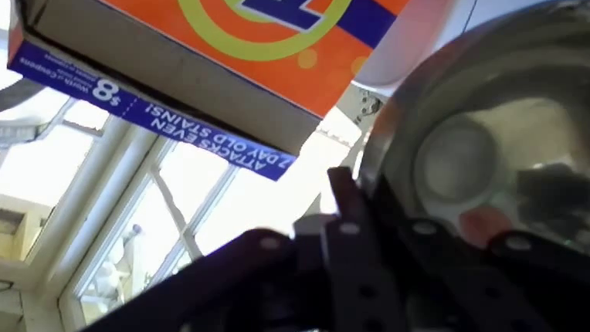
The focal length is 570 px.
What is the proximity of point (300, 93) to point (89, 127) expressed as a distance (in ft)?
4.102

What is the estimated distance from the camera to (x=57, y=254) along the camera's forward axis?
1.747m

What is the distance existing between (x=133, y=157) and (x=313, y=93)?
4.077ft

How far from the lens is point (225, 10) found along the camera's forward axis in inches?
14.85

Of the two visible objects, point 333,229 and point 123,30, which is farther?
point 123,30

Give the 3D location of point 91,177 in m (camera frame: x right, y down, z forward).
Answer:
(-0.602, 0.033, 1.634)

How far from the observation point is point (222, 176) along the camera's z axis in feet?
4.249

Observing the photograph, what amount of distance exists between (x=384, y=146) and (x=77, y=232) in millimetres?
1695

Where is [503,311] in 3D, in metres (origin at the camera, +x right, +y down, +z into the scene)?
(0.034, 0.024, 0.096)

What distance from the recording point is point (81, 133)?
1.535 metres

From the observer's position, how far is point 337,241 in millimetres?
123

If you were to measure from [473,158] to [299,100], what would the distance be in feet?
0.807

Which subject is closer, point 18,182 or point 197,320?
point 197,320

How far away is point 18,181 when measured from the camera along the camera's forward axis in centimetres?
177.5

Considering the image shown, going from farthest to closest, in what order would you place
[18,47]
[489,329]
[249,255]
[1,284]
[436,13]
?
1. [1,284]
2. [436,13]
3. [18,47]
4. [249,255]
5. [489,329]

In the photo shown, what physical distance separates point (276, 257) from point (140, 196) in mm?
1615

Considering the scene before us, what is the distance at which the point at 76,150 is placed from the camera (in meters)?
1.685

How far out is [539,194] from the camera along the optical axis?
198 millimetres

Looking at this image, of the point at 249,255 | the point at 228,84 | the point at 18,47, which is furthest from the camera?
the point at 228,84

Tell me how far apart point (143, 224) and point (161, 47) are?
1.463m

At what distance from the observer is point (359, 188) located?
0.501 feet

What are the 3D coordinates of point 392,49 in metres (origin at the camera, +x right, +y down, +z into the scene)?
(0.086, -0.105, 0.511)
